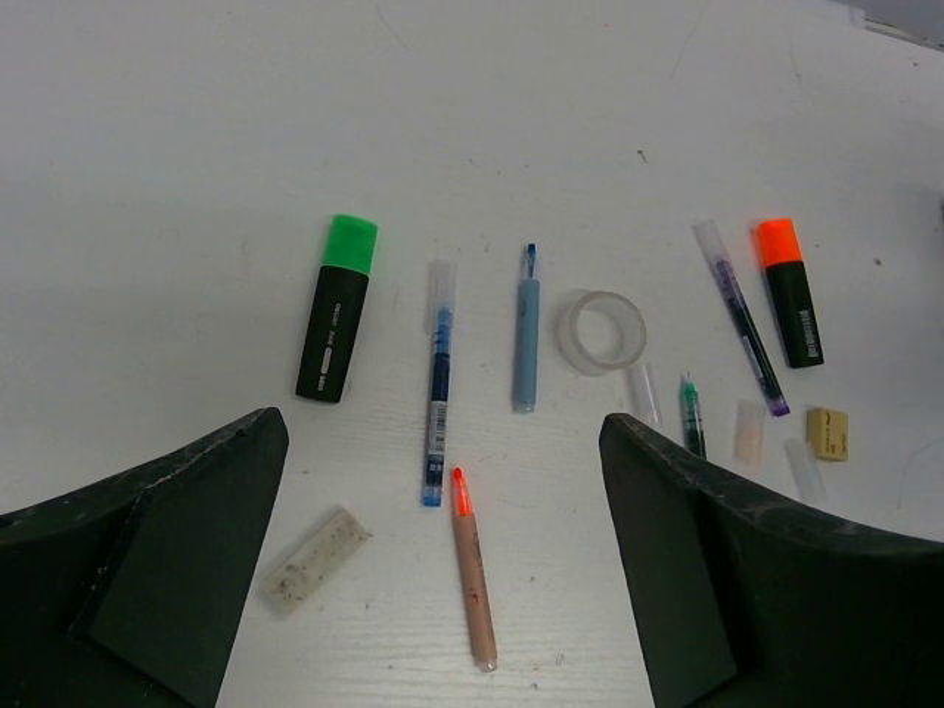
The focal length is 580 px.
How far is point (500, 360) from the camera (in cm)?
34.7
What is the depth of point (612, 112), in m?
0.408
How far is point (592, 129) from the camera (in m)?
0.400
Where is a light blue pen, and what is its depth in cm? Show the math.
Location: (528, 288)
Edge pixels: (524, 412), (530, 244)
Size in pixels = √((530 - 524)² + (412 - 244)²) = 168 px
Physical size ≈ 10.6 cm
Depth = focal length · physical size / size in pixels = 580 · 10.6 / 168 = 36.6 cm
